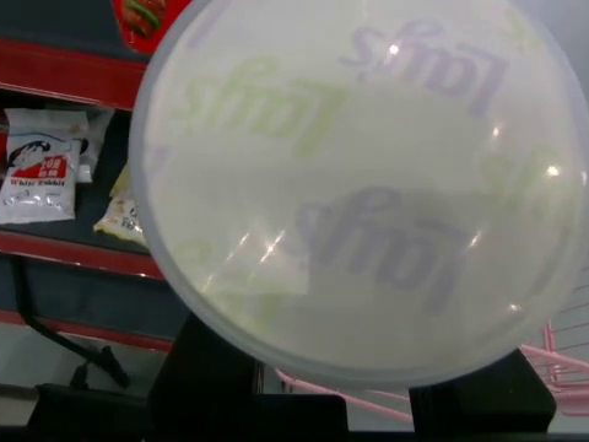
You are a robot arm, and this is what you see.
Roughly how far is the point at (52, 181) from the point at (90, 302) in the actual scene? 45 centimetres.
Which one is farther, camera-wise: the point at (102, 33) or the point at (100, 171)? The point at (100, 171).
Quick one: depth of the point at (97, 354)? 106 centimetres.
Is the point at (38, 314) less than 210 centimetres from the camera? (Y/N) Y.
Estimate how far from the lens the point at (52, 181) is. 70 centimetres.
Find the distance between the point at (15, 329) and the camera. 104 centimetres.
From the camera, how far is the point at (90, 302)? 104 centimetres.
